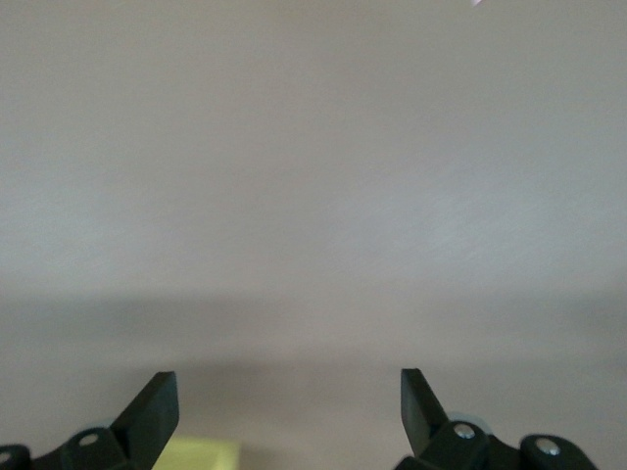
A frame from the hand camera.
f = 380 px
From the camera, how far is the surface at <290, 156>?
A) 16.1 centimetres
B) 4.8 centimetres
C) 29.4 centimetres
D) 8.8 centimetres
C
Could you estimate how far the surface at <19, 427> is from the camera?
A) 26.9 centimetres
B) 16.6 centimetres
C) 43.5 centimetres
A
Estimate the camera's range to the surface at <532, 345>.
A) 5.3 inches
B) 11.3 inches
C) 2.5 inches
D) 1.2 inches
B
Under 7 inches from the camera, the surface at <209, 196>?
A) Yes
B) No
B
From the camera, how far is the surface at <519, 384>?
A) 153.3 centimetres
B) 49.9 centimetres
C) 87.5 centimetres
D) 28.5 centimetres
D
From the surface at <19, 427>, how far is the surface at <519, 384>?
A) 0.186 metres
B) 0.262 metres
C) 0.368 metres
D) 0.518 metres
C
